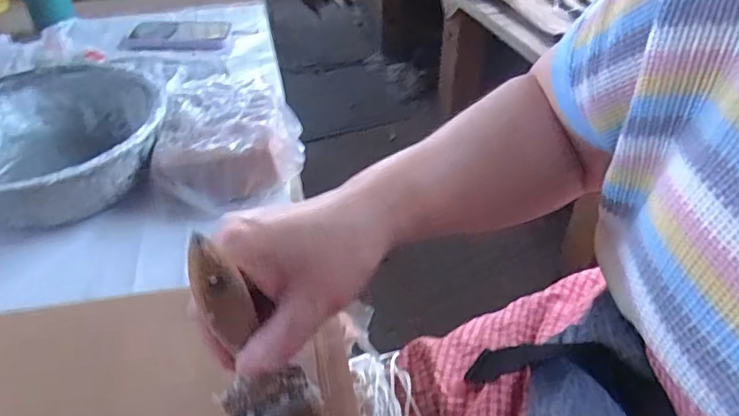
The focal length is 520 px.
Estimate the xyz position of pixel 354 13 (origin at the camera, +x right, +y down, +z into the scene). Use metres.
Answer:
(-0.074, -0.922, 2.445)

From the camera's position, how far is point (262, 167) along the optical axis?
0.471 meters

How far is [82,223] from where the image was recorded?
45.5cm

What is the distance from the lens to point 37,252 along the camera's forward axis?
1.460ft

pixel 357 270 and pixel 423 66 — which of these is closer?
pixel 357 270

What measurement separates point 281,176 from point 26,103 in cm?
31.1

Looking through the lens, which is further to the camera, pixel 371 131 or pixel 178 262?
pixel 371 131

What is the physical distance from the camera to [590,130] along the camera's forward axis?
1.012 feet

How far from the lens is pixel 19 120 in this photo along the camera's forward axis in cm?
54.3

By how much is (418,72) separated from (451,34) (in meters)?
0.532

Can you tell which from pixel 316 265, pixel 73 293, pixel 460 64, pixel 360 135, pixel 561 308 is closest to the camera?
pixel 316 265

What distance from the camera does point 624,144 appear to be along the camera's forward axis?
0.273 m

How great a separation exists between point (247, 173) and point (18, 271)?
220 mm

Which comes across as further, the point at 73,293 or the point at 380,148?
the point at 380,148

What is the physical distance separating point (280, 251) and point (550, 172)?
0.639 ft

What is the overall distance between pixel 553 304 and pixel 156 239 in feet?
1.174

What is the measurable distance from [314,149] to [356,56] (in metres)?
1.099

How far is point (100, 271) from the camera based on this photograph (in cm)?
46.9

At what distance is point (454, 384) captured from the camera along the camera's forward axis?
1.364 ft

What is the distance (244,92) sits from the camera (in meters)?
0.534

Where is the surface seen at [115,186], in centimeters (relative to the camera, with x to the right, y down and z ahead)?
(-23.0, -2.0, 45.4)

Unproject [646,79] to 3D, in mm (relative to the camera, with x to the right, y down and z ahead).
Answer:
(129, -60, 249)

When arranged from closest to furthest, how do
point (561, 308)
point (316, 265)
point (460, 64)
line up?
point (316, 265), point (561, 308), point (460, 64)
